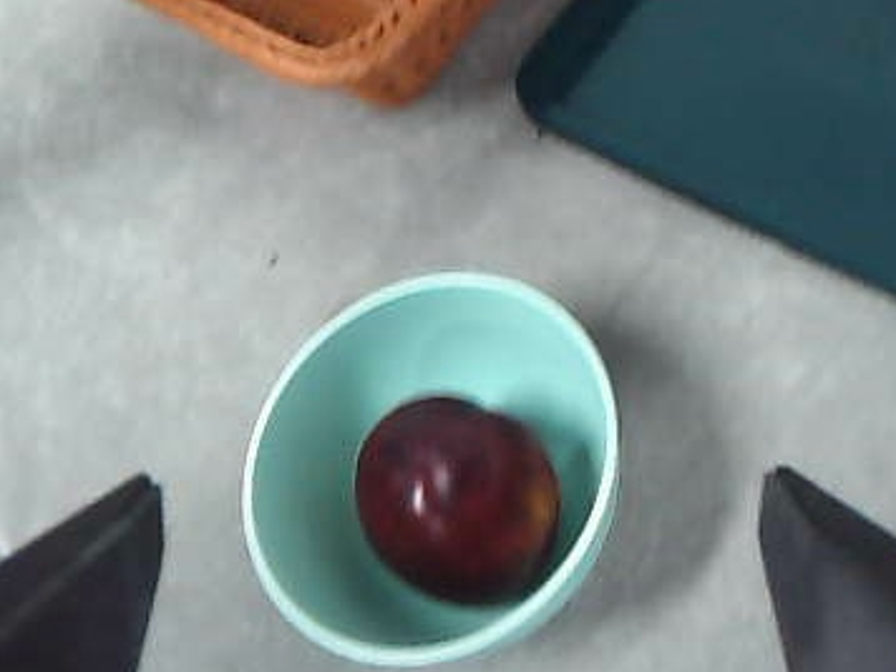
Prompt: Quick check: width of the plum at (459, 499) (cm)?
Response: About 6.1 cm across.

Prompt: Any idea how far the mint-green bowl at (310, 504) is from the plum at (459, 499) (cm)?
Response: The distance is about 6.5 cm.

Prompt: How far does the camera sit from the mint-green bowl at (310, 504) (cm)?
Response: Somewhere near 36.2 cm.

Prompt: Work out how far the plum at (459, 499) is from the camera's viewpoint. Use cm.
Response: The camera is 31.9 cm from the plum at (459, 499).

